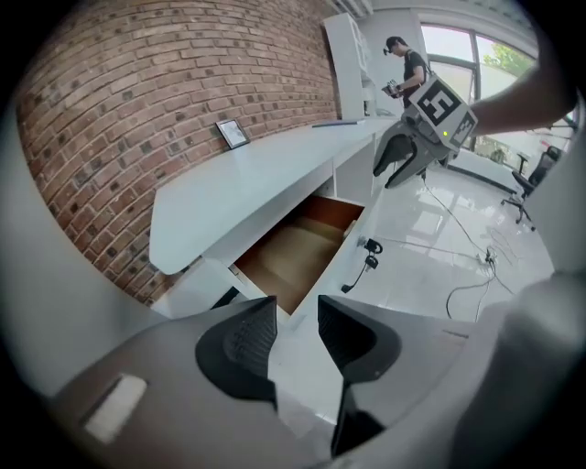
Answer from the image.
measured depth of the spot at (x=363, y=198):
812 mm.
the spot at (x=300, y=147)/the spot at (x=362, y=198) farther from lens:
The spot at (x=362, y=198).
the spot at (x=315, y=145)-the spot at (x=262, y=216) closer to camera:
The spot at (x=262, y=216).
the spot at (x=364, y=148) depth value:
621 mm.
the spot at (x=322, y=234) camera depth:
398 mm.
